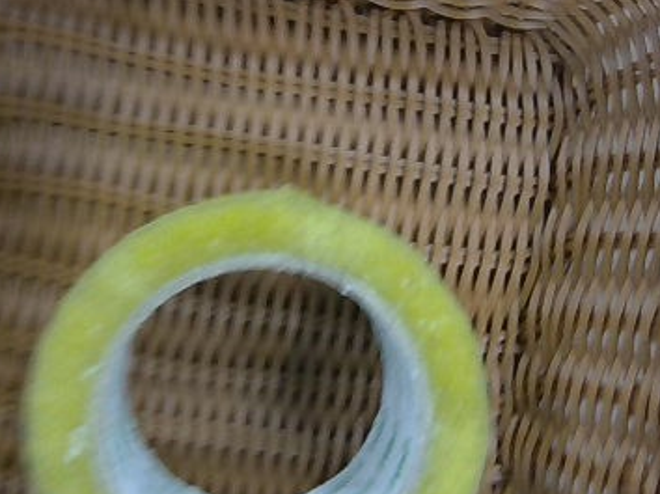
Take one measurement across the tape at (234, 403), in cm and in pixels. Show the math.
Real span ≈ 12.6 cm
Edge pixels: (25, 403), (487, 403)
Span in the image = 487 − 25 = 462 px
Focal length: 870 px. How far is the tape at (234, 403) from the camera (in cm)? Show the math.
Depth = focal length × real span / span in the image = 870 × 12.6 / 462 = 23.7 cm
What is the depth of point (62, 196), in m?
0.258
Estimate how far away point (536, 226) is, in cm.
27.3
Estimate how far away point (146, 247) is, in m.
0.231
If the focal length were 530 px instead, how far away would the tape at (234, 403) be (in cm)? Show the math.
Depth = focal length × real span / span in the image = 530 × 12.6 / 462 = 14.5 cm
